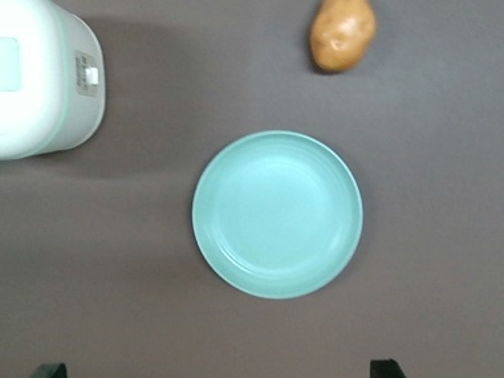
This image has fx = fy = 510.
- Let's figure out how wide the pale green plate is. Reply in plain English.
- The span of the pale green plate from edge to edge is 0.197 m.
